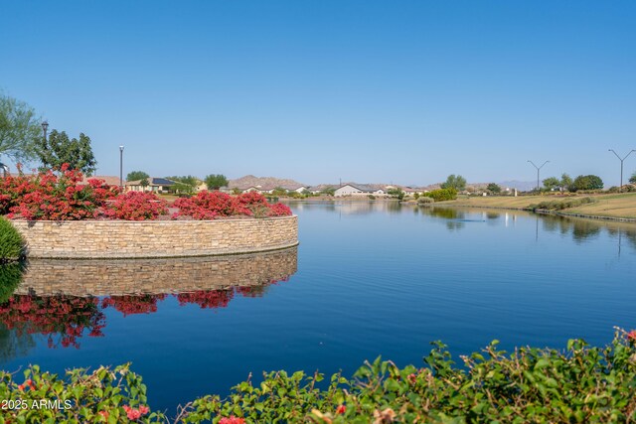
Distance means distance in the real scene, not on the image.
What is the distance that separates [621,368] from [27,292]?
58.4 feet

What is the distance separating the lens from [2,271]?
2050 cm

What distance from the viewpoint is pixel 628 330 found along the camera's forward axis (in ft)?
41.3

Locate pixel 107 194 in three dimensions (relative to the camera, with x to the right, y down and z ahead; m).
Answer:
(-11.98, -1.02, 26.92)

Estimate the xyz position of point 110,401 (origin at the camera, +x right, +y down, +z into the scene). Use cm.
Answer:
(-206, 189, 470)

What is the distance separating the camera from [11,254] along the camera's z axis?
74.2ft

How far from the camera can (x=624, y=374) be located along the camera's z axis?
4.43m

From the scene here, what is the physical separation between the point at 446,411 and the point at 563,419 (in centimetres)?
94

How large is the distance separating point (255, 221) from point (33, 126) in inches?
1460

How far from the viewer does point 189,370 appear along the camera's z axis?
9.67 m

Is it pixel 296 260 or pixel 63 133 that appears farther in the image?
pixel 63 133

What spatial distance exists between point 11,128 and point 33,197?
30.3 meters

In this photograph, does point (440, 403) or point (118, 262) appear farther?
point (118, 262)

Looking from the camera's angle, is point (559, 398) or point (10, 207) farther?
point (10, 207)

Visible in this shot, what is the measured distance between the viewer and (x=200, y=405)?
16.7 ft

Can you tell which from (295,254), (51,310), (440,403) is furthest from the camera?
(295,254)

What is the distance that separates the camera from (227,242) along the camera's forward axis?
26078 millimetres

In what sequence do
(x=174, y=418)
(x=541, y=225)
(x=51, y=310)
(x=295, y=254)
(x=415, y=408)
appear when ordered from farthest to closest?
(x=541, y=225) > (x=295, y=254) > (x=51, y=310) > (x=174, y=418) > (x=415, y=408)

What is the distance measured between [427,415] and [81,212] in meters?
24.9

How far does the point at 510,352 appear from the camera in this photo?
10.7 meters

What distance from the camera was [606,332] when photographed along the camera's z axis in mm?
12453

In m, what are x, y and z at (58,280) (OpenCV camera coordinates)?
(-10.29, 2.72, 18.70)

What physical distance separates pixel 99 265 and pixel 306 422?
2036 centimetres
